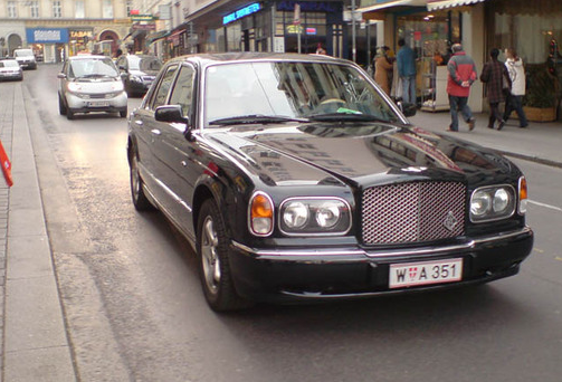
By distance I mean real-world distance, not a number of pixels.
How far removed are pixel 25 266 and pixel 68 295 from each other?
2.20 feet

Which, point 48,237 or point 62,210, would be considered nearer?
point 48,237

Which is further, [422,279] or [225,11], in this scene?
[225,11]

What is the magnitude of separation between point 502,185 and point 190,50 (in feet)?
148

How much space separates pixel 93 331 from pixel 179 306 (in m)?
0.59

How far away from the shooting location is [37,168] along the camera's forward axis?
34.7 ft

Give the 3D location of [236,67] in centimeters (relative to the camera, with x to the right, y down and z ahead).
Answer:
(-34, -95, 543)

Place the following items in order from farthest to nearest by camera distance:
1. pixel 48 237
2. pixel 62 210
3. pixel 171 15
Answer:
1. pixel 171 15
2. pixel 62 210
3. pixel 48 237

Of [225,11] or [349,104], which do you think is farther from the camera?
[225,11]

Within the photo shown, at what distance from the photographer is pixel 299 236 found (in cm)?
373

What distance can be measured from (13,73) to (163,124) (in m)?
43.4

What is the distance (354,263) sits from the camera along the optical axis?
144 inches

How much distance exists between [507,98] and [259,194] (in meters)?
12.6

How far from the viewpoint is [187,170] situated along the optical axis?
4940 millimetres

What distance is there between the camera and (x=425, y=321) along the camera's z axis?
4.15 m

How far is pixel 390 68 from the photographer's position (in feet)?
62.5

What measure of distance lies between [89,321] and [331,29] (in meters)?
30.7

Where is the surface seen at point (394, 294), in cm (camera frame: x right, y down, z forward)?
(62, 56, 380)

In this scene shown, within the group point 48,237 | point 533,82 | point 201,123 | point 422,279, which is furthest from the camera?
point 533,82

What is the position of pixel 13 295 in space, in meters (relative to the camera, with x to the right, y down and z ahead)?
(-1.73, 0.68, 4.61)

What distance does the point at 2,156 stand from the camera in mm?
7280

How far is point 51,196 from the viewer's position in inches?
330

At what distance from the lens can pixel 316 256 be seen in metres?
3.66
